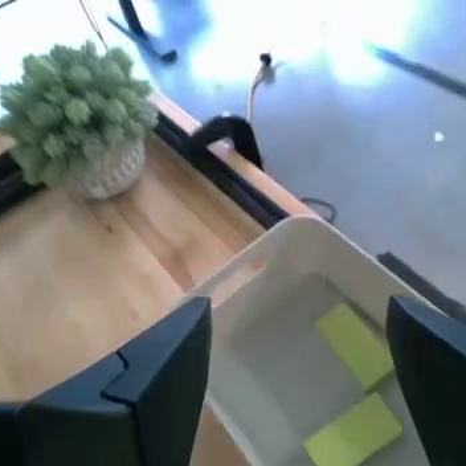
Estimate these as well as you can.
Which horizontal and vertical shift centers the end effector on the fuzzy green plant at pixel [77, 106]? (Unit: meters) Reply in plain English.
Lining up the fingers on the fuzzy green plant at pixel [77, 106] means moving them 0.173 m to the left and 0.033 m up.
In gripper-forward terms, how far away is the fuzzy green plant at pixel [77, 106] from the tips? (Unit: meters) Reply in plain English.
The fingertips would draw level with the fuzzy green plant at pixel [77, 106] after a forward move of 0.289 m.
